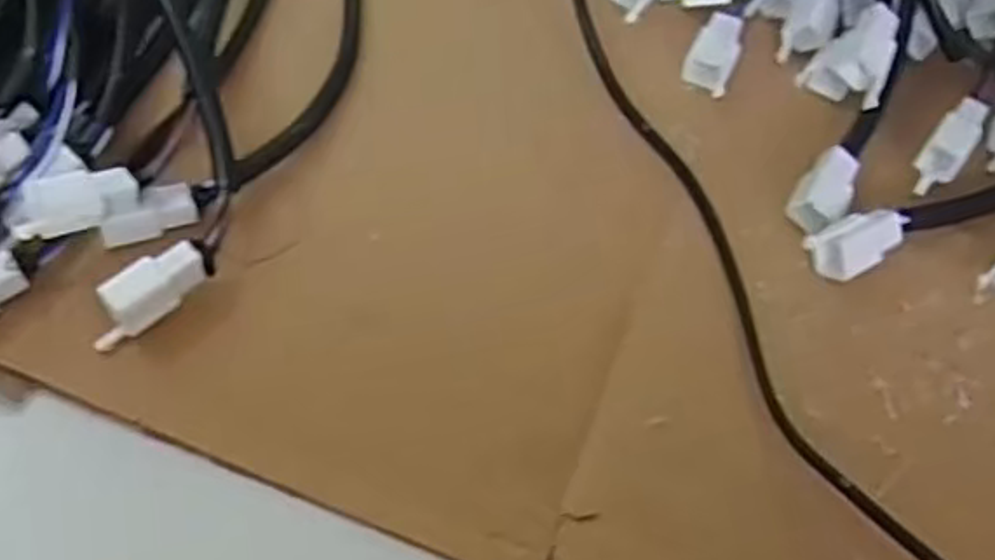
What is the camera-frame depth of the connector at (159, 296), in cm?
32.2
